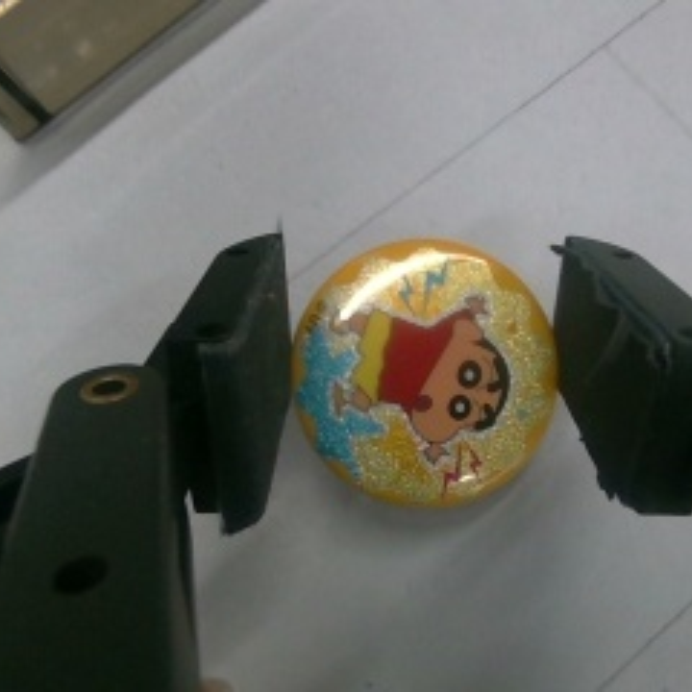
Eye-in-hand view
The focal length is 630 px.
0.02 metres wide hole, the round yellow badge @ (425, 367) pass or not
(yes/no) No.
distance camera the round yellow badge @ (425, 367)
No need to be exact. Approximately 0.10 metres.
